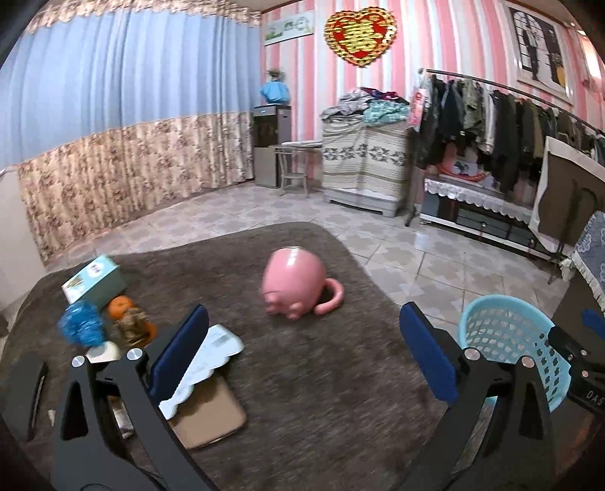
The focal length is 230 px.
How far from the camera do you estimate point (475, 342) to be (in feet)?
1.080

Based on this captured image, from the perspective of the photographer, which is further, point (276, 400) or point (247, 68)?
point (247, 68)

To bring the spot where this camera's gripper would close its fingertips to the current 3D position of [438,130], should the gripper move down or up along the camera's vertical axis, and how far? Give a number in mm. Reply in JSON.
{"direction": "up", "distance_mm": 841}

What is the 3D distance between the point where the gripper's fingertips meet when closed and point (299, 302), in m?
0.144

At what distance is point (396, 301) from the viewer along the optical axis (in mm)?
1019

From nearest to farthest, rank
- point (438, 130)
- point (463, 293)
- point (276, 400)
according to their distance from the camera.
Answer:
1. point (276, 400)
2. point (463, 293)
3. point (438, 130)

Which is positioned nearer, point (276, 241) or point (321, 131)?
point (276, 241)

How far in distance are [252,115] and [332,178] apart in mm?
1474

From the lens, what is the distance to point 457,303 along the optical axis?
3.167 ft

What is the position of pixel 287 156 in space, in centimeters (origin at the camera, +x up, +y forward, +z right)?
(98.3, 260.4, -18.1)

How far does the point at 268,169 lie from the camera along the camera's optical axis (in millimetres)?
2723

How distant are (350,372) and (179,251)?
362 millimetres

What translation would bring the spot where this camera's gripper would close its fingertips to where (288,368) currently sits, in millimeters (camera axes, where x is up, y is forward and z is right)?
(-102, 91, -15)

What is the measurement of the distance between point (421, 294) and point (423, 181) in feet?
4.037

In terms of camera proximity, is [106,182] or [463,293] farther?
[106,182]

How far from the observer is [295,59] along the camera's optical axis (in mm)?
2227

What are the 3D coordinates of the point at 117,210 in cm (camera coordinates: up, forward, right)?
(29.4, 173.2, -180.6)

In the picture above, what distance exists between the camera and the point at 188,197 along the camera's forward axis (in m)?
2.447

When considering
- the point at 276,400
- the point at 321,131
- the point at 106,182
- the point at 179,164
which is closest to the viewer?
the point at 276,400

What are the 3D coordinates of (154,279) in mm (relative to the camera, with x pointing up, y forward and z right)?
(-66, 334, -251)

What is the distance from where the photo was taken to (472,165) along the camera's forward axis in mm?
1649

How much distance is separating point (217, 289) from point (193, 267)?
0.237 ft

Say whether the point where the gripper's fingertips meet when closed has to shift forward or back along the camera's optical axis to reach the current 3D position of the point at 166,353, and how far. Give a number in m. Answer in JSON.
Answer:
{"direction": "back", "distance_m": 0.066}

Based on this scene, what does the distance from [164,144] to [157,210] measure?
714mm

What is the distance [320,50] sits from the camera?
2.022 metres

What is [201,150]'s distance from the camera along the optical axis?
2.345 metres

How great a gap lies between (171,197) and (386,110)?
2.302 m
